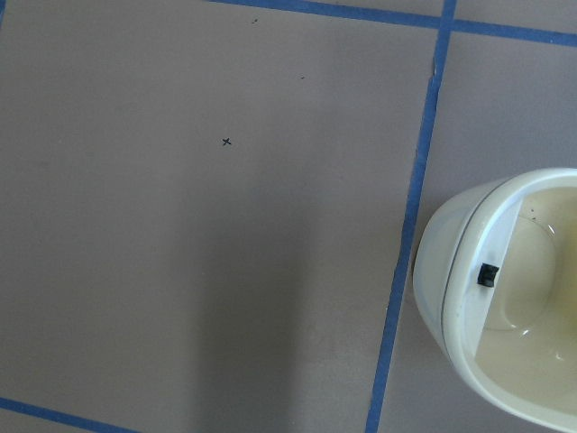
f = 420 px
Between the surface at <116, 305> and the surface at <262, 190>, what's the distance? Measure in m. No need to be exact. Just the number.
0.17
Camera distance of the surface at <116, 305>? Measure in m. No need to be exact. Just the number.
0.38
Estimate, in the real 3D scene, the distance from the surface at <339, 175> to the surface at <164, 184>. Measure in m. No need to be exact. Just the number.
0.16
distance from camera to the surface at <262, 190>? Measure in m. No need to be exact. Just the number.
0.37
Looking at this photo, what's the depth of the surface at <278, 177>? Measure in m. No need to be exact. Just the number.
0.37
How far away from the viewer does the surface at <111, 206> sit? Measure in m. No need to be exact. Just the number.
0.38
